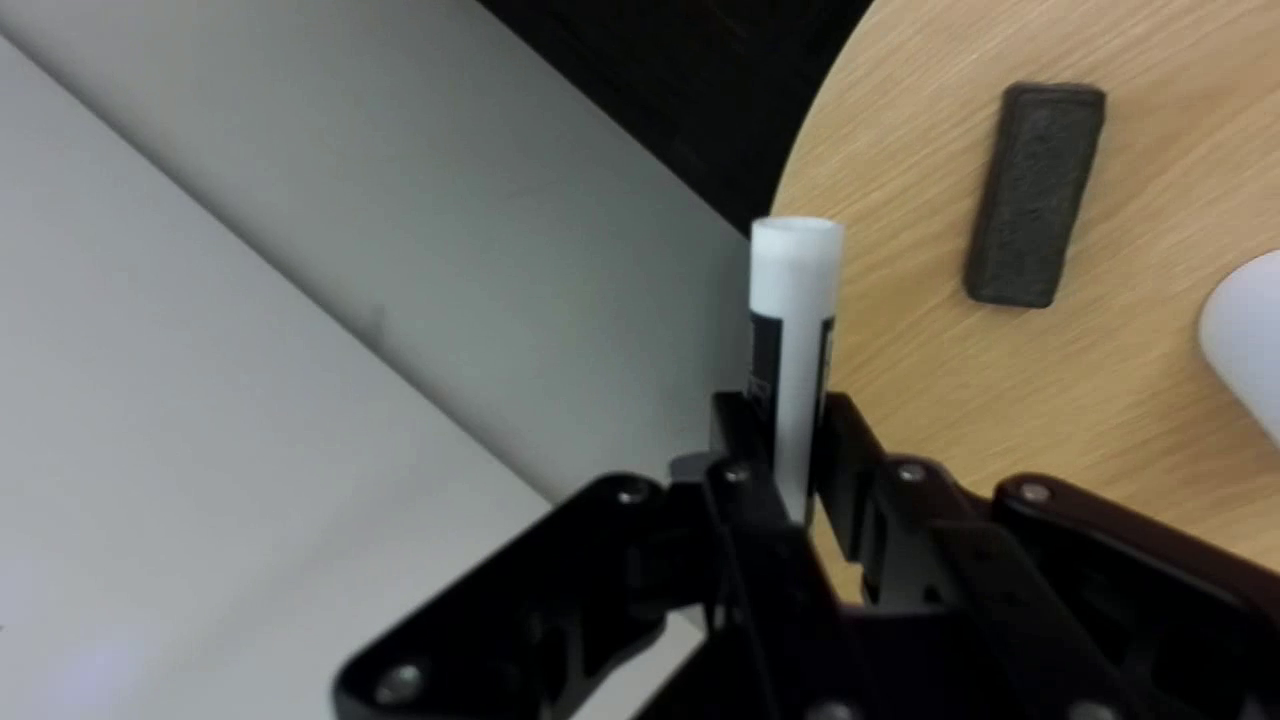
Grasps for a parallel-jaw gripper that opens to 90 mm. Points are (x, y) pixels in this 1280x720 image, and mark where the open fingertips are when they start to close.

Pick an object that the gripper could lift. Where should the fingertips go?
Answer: [[964, 189], [1095, 200]]

